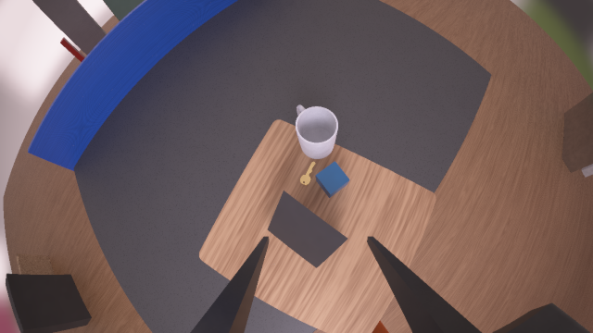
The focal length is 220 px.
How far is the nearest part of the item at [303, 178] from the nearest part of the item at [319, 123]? About 7 millimeters.
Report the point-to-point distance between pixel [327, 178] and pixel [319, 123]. About 120 millimeters.
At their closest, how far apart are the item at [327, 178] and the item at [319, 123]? About 26 millimeters.
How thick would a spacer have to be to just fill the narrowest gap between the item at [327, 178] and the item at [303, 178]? About 10 millimeters.
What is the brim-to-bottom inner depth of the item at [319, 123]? About 76 millimeters.
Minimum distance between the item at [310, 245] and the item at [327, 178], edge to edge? About 46 millimeters.
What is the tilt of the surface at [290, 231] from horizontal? About 52°.
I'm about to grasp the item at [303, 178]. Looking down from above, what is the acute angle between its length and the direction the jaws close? About 64°.
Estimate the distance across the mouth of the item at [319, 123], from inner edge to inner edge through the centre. About 68 millimeters.
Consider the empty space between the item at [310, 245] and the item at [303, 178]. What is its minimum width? About 37 millimeters.
